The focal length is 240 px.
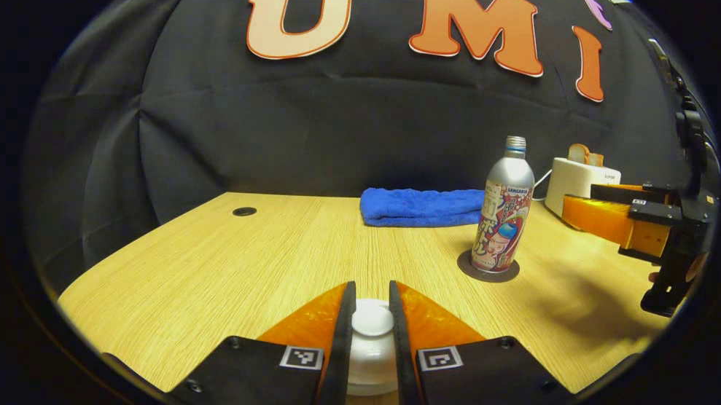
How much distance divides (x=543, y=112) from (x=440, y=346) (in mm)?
647

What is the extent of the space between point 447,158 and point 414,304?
1.633ft

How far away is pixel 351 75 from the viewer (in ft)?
1.52

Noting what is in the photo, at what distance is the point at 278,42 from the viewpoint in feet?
1.39

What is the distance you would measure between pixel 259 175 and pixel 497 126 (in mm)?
636

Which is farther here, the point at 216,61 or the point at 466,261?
the point at 216,61

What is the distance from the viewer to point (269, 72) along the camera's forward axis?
46.0 cm

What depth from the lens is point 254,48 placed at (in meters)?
0.43

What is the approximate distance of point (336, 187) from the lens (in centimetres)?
60.4

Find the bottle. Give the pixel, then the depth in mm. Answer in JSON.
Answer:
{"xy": [503, 213], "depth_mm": 239}

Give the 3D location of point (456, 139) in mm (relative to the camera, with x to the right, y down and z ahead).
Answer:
(231, -171, 511)

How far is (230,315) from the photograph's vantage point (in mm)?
192

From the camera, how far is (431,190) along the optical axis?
1.929ft

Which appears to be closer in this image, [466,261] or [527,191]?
[527,191]

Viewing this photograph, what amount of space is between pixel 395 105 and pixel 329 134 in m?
0.17

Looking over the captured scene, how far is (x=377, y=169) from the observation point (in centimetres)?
57.3

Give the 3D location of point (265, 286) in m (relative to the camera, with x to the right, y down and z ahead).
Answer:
(-0.116, 0.118, 0.254)
